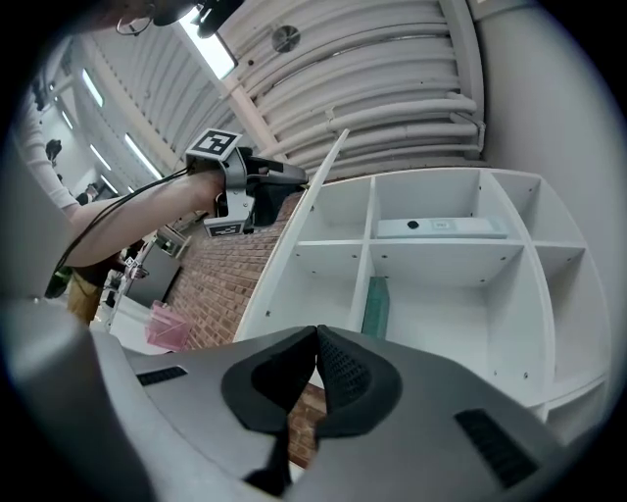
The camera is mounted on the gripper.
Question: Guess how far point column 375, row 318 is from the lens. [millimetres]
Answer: 316mm

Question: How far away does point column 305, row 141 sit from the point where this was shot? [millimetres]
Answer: 1044mm

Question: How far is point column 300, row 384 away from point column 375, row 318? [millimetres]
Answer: 285mm

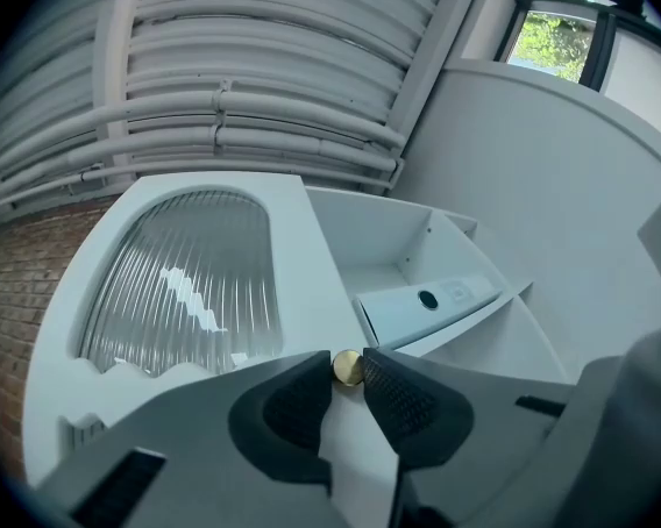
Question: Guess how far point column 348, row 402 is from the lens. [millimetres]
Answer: 99mm

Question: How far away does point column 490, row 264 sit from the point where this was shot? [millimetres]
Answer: 331mm

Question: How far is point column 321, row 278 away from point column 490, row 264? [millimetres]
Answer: 432mm

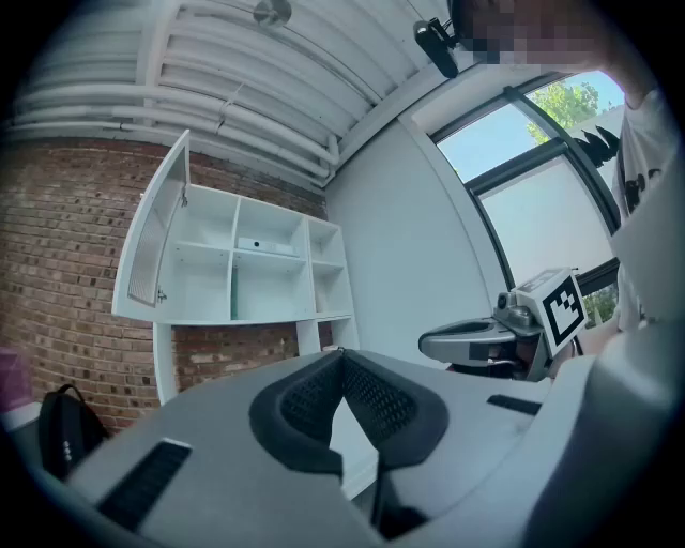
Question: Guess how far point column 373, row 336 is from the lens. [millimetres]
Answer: 1114mm

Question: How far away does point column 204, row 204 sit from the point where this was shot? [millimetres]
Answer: 705mm

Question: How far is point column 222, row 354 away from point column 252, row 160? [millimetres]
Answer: 1520mm

